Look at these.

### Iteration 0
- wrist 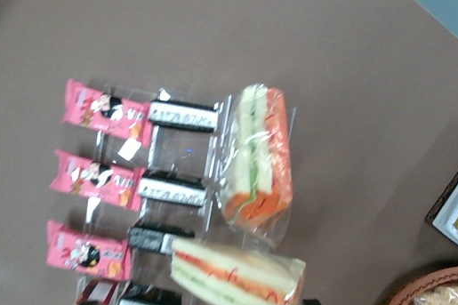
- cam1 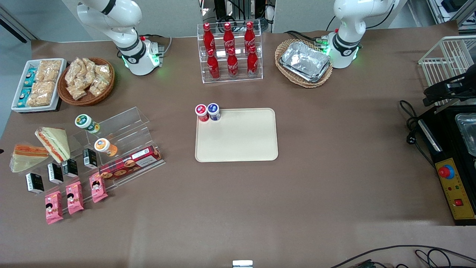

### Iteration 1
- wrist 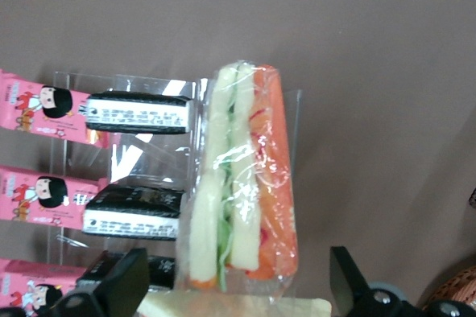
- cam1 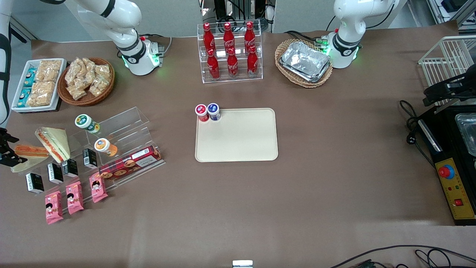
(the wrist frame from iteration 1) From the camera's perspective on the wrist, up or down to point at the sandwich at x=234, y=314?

Down from the camera's view.

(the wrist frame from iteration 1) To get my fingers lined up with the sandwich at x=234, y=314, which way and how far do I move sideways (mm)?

That's 8 millimetres left.

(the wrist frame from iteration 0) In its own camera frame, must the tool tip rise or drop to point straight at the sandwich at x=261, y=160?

Nudge it up.

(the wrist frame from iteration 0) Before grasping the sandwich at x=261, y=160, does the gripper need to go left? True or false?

false

